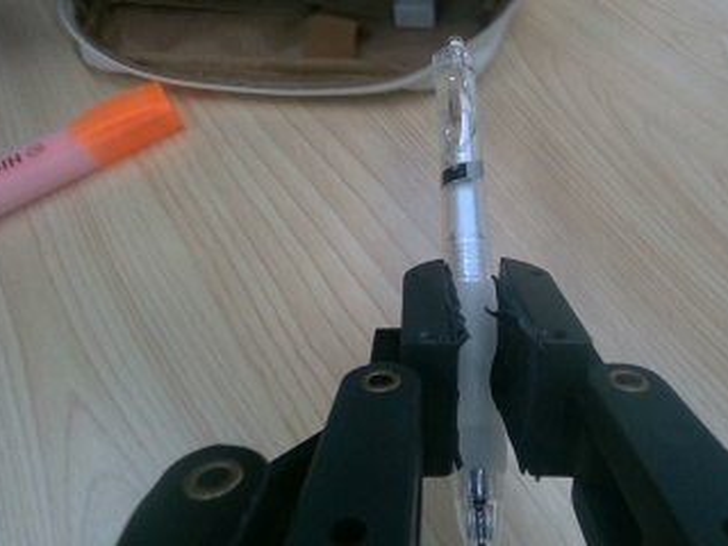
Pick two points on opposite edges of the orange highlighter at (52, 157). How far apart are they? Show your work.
True size ≈ 2.0 cm
Endpoints: (43, 137), (65, 182)
Size in pixels = √((65 - 43)² + (182 - 137)²) = 50 px
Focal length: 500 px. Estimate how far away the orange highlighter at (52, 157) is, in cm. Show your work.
Distance = focal length · true size / size in pixels = 500 · 2.0 / 50 = 20.0 cm
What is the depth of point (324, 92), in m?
0.21
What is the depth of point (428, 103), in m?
0.21
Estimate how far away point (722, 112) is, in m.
0.20
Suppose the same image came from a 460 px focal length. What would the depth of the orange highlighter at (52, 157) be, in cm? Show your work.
Distance = focal length · true size / size in pixels = 460 · 2.0 / 50 = 18.4 cm
